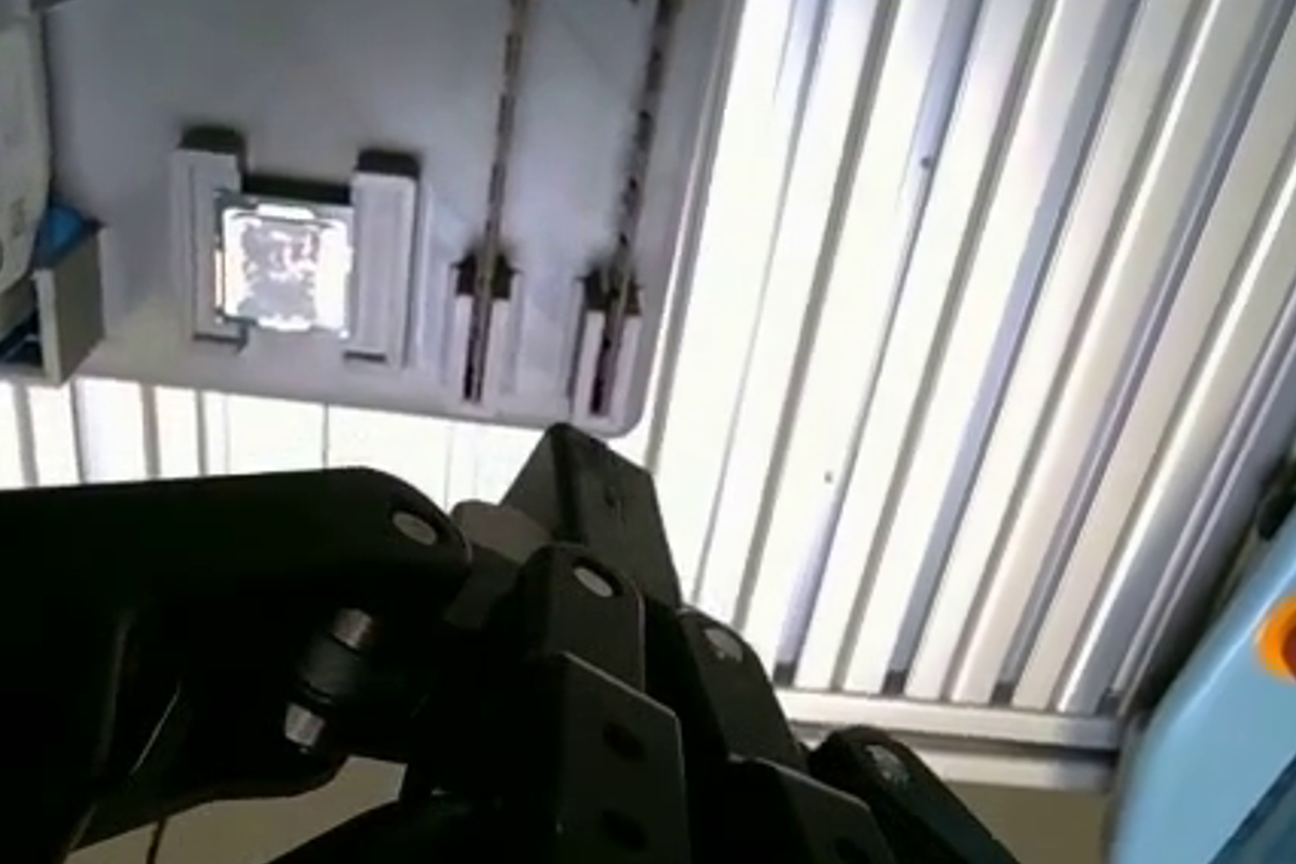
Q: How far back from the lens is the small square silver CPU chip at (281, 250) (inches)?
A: 12.7 in
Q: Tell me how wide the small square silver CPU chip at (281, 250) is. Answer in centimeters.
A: 3.7 cm
